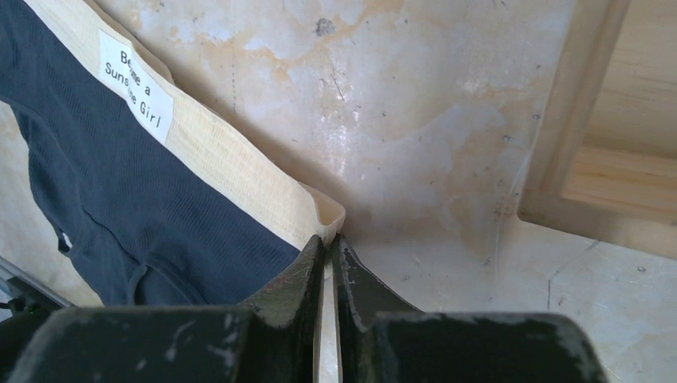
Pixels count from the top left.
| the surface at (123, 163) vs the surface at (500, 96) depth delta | 11.4 cm |
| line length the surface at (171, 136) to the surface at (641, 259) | 20.0 cm |
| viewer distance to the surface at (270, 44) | 13.7 cm |
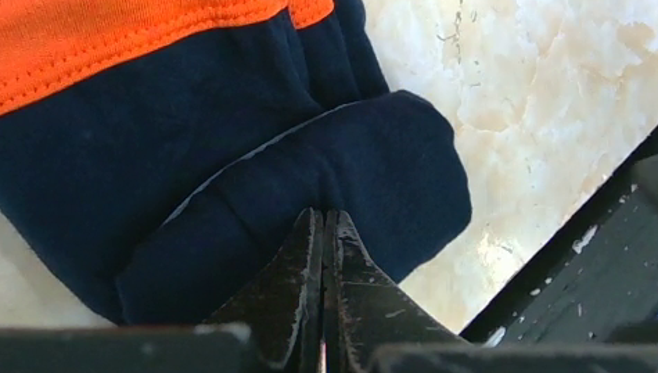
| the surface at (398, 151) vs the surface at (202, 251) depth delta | 2.4 cm |
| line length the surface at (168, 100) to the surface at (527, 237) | 15.7 cm |
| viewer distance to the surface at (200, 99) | 13.1 cm |
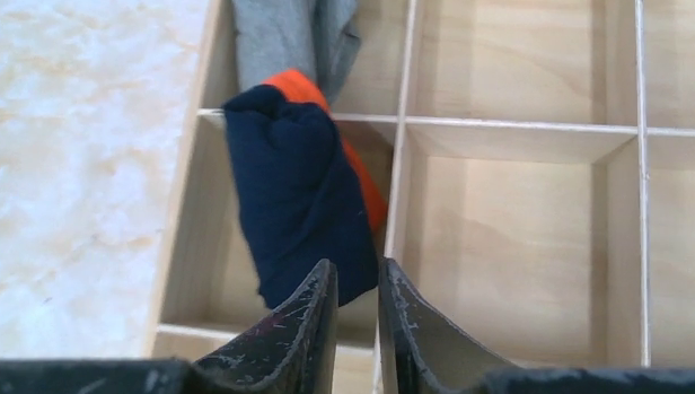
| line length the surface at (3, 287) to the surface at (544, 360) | 32.7 cm |
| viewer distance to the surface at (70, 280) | 30.8 cm |
